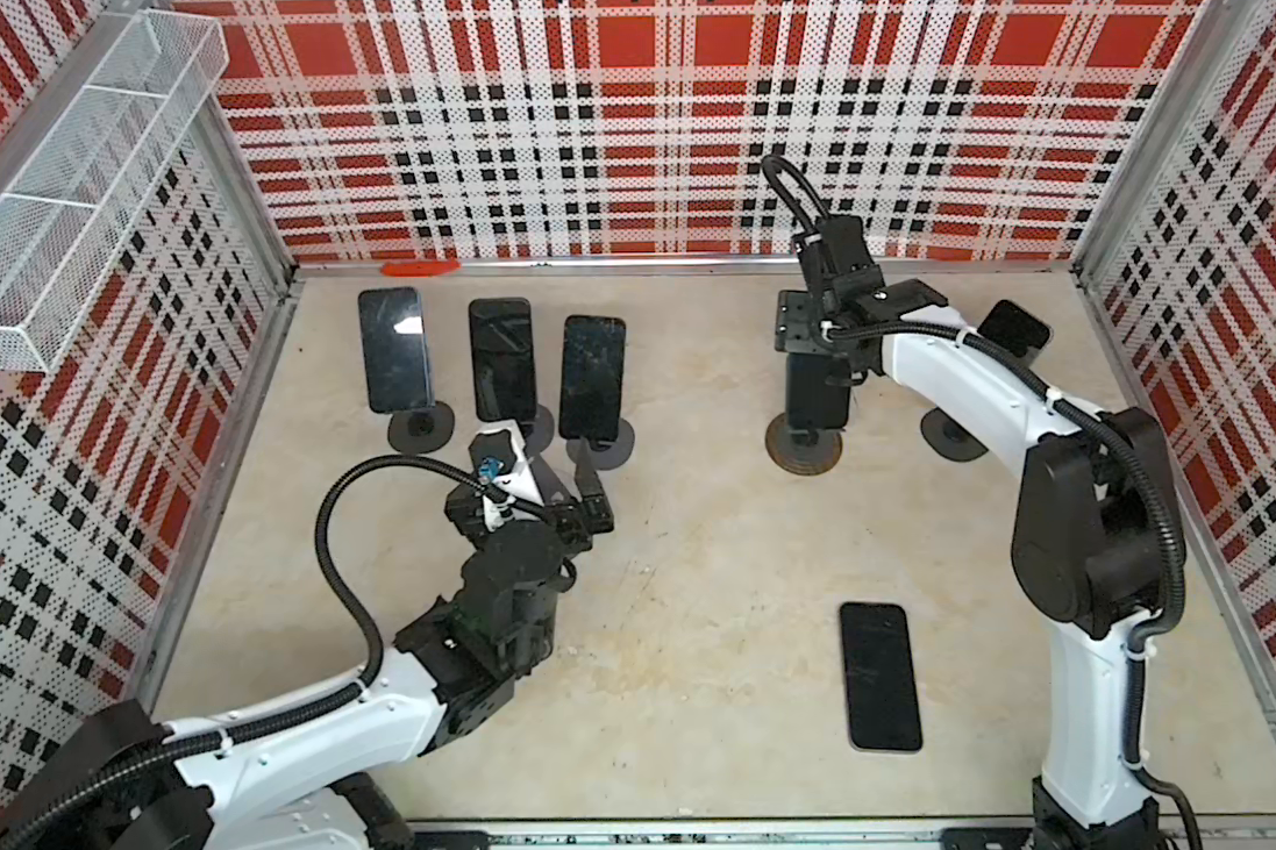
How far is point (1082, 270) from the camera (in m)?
1.247
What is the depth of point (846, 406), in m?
0.979
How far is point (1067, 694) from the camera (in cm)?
61.3
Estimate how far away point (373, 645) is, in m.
0.587
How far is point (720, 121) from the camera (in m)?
1.108
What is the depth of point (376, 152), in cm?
113.2
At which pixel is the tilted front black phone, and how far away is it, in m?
(882, 699), 0.843 m
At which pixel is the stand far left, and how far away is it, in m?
(414, 430), 1.052 m
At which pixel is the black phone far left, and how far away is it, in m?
(384, 315), 0.992 m
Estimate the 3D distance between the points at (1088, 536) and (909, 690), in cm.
37.5
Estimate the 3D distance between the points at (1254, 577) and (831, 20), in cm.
78.6
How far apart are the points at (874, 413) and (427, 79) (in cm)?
68.5
